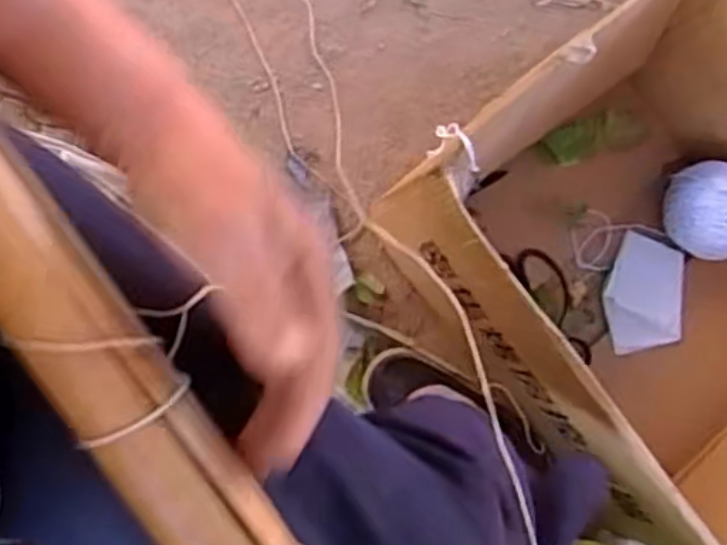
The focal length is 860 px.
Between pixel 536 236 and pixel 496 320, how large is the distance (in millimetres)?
201

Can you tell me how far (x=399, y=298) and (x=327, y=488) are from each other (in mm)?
530

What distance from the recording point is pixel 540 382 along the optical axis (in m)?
0.784

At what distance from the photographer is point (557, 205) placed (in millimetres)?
943

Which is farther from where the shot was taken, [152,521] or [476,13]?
[476,13]

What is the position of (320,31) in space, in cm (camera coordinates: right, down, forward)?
(-4.5, -24.7, 88.4)

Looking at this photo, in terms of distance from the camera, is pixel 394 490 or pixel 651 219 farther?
pixel 651 219

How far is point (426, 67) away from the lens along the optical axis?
0.918m

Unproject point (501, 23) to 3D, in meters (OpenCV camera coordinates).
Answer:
(0.152, -0.275, 0.955)

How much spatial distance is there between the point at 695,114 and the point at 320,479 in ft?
2.310

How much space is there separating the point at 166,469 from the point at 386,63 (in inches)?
26.28

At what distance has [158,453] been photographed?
1.014 ft

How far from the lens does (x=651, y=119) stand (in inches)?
37.65

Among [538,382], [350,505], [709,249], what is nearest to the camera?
[350,505]

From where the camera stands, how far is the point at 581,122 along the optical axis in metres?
0.940

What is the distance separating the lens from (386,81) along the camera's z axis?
90.1cm

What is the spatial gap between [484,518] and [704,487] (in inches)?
20.69

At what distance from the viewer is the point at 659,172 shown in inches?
38.04

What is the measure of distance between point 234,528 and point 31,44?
7.40 inches

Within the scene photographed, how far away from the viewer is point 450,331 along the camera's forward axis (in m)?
0.889

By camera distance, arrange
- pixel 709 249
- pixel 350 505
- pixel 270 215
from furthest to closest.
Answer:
pixel 709 249 → pixel 350 505 → pixel 270 215

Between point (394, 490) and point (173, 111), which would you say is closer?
point (173, 111)

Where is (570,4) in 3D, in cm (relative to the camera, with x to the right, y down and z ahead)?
(23.3, -30.2, 98.0)
